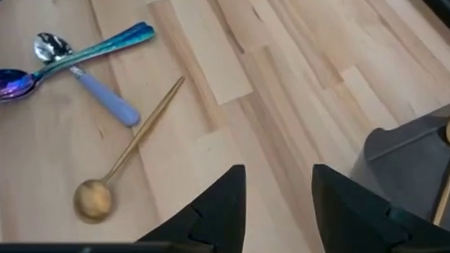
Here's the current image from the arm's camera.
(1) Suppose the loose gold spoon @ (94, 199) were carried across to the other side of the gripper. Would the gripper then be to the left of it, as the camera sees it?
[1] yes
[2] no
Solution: 1
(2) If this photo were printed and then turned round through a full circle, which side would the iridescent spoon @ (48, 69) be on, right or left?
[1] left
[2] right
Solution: 1
